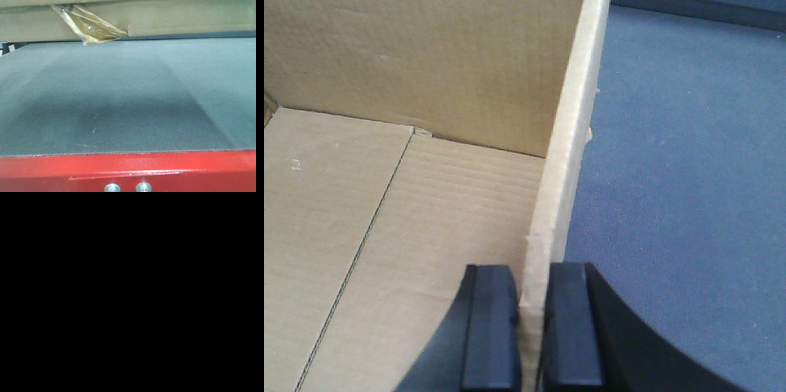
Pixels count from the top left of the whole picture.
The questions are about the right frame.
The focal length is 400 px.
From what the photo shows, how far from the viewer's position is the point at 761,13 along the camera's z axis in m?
0.765

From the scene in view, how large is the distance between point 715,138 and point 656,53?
0.225 m

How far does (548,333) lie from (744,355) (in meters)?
0.467

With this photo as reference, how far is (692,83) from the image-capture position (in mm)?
720

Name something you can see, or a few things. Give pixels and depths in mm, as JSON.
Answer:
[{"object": "open carton floor", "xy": [386, 245], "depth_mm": 317}]

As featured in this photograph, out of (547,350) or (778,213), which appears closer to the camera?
(547,350)

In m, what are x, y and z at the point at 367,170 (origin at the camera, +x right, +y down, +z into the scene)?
(-0.135, -0.011, 0.352)

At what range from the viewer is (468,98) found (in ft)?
1.004

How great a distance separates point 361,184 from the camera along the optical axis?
1.136 ft

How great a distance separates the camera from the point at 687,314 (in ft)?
1.561

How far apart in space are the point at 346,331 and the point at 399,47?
0.200 m

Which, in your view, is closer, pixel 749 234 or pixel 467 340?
pixel 467 340

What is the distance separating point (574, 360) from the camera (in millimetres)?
72

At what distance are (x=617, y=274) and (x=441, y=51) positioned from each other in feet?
1.167

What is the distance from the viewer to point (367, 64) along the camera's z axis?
300mm

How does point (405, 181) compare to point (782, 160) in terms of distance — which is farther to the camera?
point (782, 160)

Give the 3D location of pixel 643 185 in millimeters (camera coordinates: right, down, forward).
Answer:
(173, 2, 586)

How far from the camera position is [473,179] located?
0.344 meters
